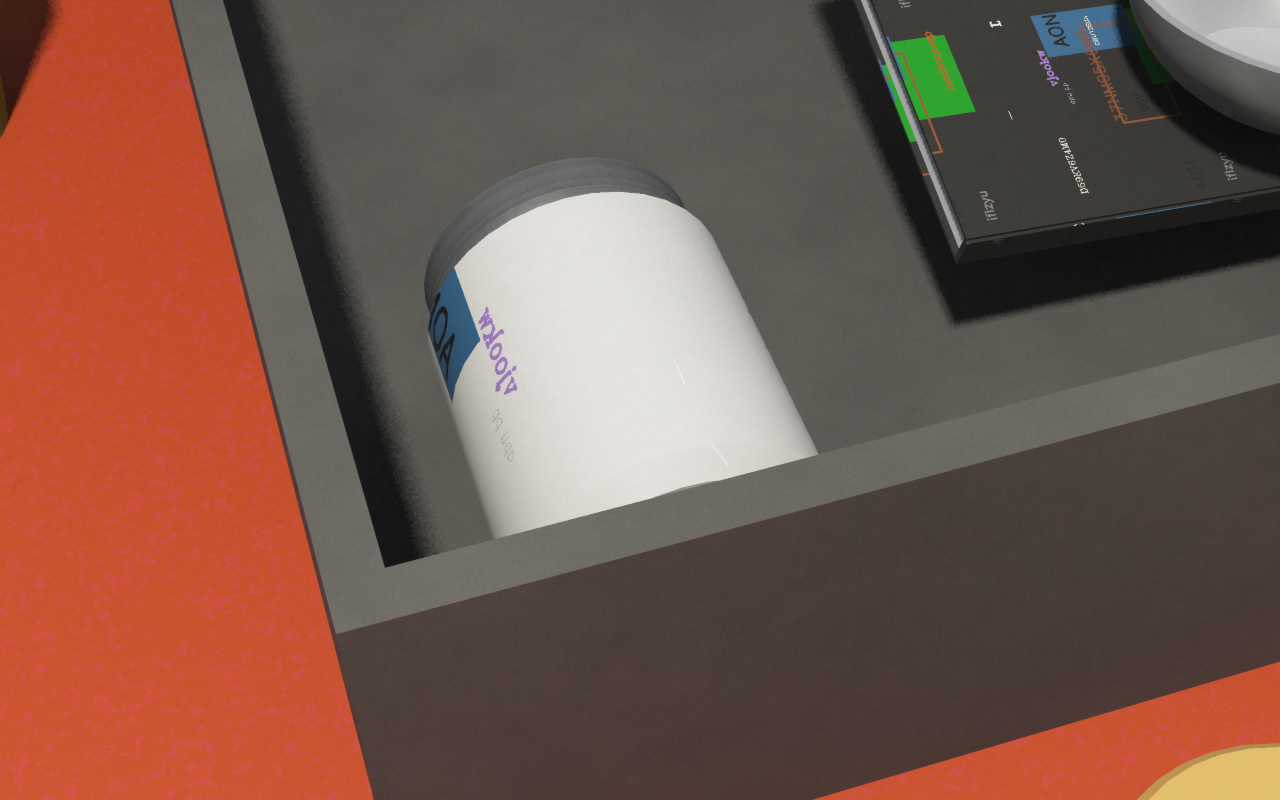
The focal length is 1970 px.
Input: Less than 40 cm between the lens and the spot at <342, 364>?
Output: No
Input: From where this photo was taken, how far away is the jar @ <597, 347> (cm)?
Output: About 47.0 cm from the camera.
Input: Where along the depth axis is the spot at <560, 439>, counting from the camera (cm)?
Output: Roughly 46.0 cm.
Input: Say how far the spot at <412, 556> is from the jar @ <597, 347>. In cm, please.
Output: Just about 9.8 cm.
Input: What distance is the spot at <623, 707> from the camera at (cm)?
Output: Its depth is about 42.7 cm.
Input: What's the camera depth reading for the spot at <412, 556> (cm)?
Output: It's 53.3 cm away.
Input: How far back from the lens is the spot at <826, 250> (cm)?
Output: Approximately 60.6 cm.
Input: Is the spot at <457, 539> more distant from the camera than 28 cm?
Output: Yes
